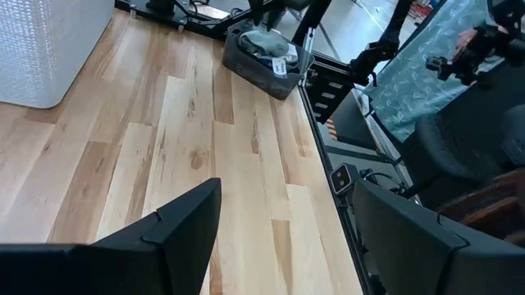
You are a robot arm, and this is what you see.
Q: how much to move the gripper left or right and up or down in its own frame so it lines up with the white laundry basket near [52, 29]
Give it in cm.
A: Left: 25.7 centimetres, up: 8.3 centimetres.
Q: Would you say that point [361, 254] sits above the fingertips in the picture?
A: No.
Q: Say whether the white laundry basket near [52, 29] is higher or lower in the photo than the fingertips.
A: Higher.
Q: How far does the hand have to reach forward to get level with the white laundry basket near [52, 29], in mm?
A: 237 millimetres.
